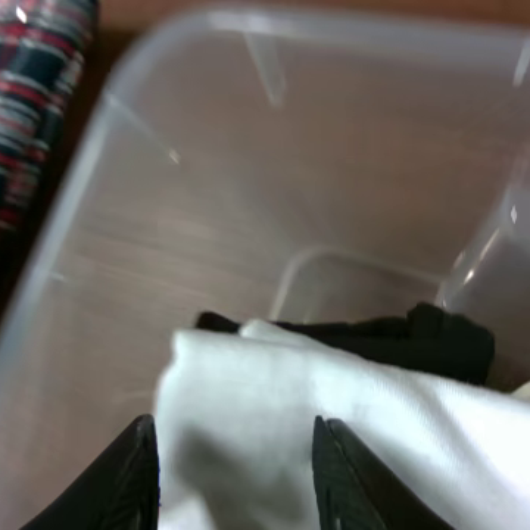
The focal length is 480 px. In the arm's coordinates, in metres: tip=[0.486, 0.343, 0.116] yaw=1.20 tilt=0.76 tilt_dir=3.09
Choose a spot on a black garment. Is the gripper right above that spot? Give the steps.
Black garment: at (433, 343)
Going straight down, the gripper lands at: (255, 436)
Offset right in the picture: about 0.040 m
Offset up in the picture: about 0.024 m
Picture right, in the arm's axes = (cos(yaw), sin(yaw)) = (cos(1.20), sin(1.20)) = (0.362, 0.932)
Picture up, in the arm's axes = (-sin(yaw), cos(yaw)) = (-0.932, 0.362)
Move = offset right * picture right + offset up * picture up = 0.040 * (0.362, 0.932) + 0.024 * (-0.932, 0.362) = (-0.008, 0.046) m
Goal = tip + move = (0.486, 0.343) + (-0.008, 0.046) = (0.478, 0.389) m
Distance to move = sqrt((-0.008)^2 + 0.046^2) = 0.047 m
Lined up (within 0.02 m)? 0.047 >= 0.02, so no
